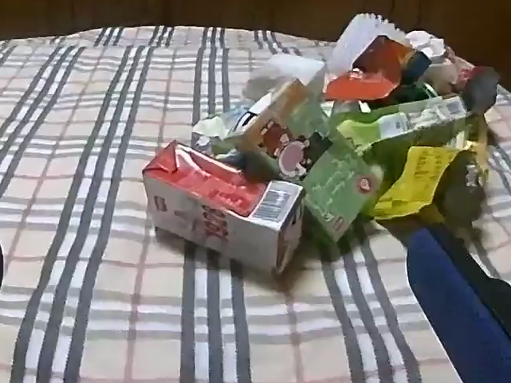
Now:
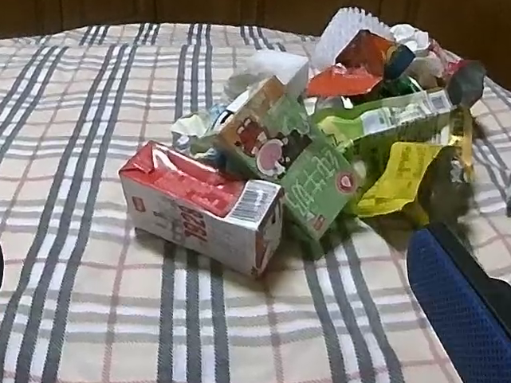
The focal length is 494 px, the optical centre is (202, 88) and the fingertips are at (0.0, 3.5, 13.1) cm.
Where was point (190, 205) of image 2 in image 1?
[214, 204]
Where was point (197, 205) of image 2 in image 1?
[220, 204]
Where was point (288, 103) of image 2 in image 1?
[310, 105]
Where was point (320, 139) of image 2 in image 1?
[340, 142]
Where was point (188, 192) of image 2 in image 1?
[211, 192]
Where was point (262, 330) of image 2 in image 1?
[282, 329]
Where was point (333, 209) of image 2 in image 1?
[352, 211]
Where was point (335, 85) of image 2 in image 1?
[352, 90]
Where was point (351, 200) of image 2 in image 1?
[369, 202]
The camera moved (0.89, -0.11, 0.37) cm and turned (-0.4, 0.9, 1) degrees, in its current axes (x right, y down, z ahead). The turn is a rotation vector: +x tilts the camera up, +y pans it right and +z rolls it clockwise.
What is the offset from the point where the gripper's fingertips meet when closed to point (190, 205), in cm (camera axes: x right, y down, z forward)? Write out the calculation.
Match in image 1: (214, 204)
Lens distortion: small
Without the rotation = (214, 204) rotated by (0.4, -0.9, -1) degrees = (208, 200)
Shift in x = 208 - 190 = 18 px
Pixels from centre = 208 - 202 = 6 px
Depth = (focal length * move right - pixels from centre * move ahead) / shift = (494 * 0.89 - 6 * 0.37) / 18 = (439.66 - 2.22) / 18 = 437.44 / 18 = 24.3 cm
Right of the camera = (x - centre x) * depth / focal length = (190 - 202) * 24.3 / 494 = -0.6 cm
Down from the camera = (y - centre y) * depth / focal length = (205 - 88) * 24.3 / 494 = 5.8 cm
From the fingertips = (right, down, depth) - fingertips = (-0.6, 5.8, 24.3) - (0.0, 3.5, 13.1) = (-0.6, 2.3, 11.2) cm
Is that point where the fingertips would close? no
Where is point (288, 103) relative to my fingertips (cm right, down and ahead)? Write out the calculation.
Match in image 1: (310, 105)
Lens distortion: too large to triangulate
Estimated depth ≈ 26.5 cm
Right of the camera = (x - centre x) * depth / focal length = (288 - 202) * 26.5 / 494 = 4.6 cm
Down from the camera = (y - centre y) * depth / focal length = (103 - 88) * 26.5 / 494 = 0.8 cm
From the fingertips = (right, down, depth) - fingertips = (4.6, 0.8, 26.5) - (0.0, 3.5, 13.1) = (4.6, -2.7, 13.4) cm
Is that point where the fingertips would close? no
